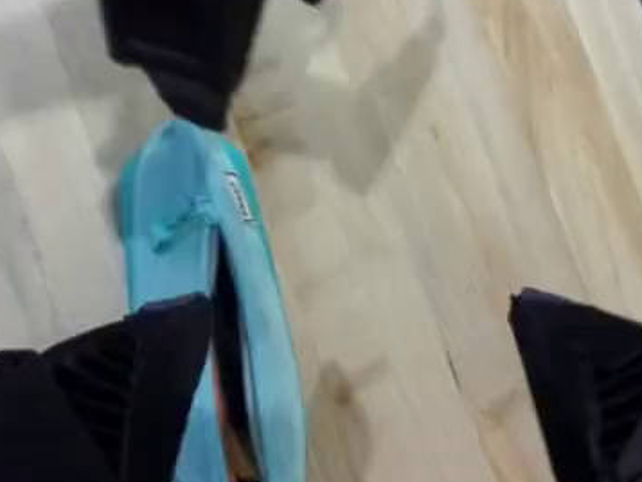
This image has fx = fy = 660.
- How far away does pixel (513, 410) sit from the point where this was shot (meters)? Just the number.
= 0.469
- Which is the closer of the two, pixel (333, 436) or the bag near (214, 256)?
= bag near (214, 256)
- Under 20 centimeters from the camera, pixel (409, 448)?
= No
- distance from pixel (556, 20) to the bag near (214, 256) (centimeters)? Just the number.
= 39.4
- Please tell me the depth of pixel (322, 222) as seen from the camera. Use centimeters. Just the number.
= 45.0
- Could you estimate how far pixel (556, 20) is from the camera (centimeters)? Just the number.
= 55.6
